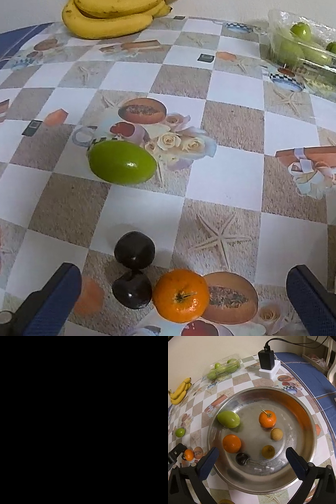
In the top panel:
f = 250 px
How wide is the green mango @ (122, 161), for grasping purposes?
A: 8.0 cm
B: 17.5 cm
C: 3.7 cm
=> C
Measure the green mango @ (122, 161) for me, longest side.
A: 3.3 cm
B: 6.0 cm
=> B
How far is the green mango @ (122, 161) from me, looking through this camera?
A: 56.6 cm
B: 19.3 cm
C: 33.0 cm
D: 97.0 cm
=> B
